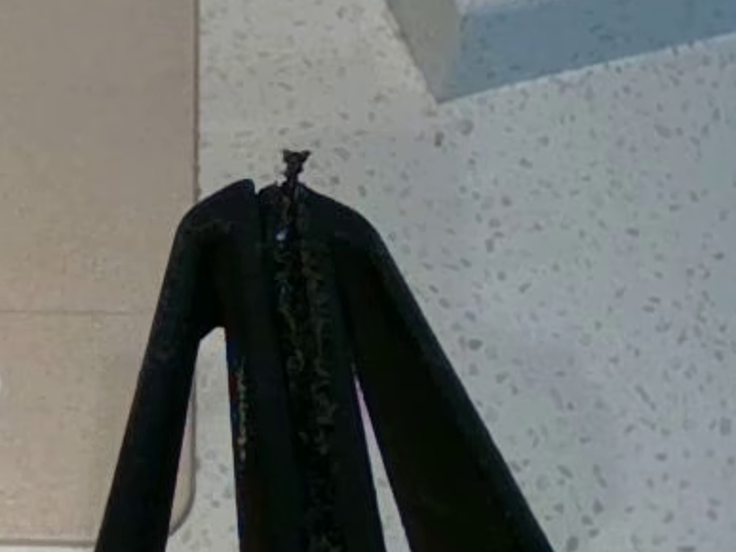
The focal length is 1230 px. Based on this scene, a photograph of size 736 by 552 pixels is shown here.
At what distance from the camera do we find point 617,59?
37.8 cm

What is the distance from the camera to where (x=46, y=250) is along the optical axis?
0.320 metres

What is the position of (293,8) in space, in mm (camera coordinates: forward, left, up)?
(372, 23, 82)

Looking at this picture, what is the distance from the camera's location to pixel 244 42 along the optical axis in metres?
0.364

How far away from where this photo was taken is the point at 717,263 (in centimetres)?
35.0

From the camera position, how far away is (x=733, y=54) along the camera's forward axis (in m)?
0.384

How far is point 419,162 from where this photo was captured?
1.158 ft

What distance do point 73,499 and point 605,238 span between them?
16.1 centimetres

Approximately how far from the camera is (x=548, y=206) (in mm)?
352

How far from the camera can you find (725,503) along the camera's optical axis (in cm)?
31.6

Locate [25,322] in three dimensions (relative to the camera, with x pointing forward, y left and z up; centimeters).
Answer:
(31.0, 9.0, -1.2)

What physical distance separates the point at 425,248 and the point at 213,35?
93 mm

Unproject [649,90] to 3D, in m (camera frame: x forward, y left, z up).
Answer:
(0.374, -0.080, 0.054)

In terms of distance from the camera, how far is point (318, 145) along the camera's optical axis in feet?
1.152
